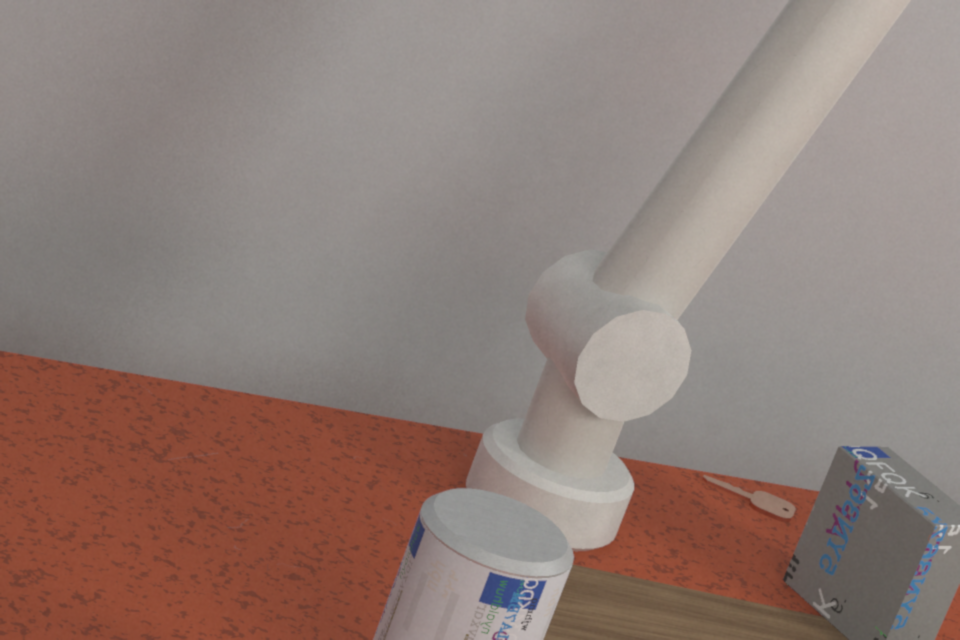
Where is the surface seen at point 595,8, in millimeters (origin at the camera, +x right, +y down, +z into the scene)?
(65, -176, 1713)

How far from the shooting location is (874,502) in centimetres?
153.8

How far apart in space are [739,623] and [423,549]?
0.336m

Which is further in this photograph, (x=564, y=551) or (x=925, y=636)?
(x=925, y=636)

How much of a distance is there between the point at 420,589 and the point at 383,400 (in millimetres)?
562

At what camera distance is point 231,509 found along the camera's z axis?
145.6 centimetres

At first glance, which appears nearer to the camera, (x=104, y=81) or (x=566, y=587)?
(x=566, y=587)

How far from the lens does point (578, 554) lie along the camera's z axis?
1.538 m

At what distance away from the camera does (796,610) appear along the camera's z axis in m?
1.564

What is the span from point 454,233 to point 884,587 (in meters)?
0.362

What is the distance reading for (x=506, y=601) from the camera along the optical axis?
4.009ft

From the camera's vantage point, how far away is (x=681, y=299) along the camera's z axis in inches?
59.40

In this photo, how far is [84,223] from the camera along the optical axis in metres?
1.682

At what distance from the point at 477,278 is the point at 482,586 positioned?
0.567m

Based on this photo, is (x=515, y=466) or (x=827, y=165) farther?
(x=827, y=165)

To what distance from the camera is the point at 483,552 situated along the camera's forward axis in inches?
47.93

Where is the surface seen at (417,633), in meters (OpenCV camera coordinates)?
(-0.025, 0.127, 1.234)

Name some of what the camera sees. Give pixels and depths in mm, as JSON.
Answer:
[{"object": "key", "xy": [758, 501], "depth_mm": 1670}]
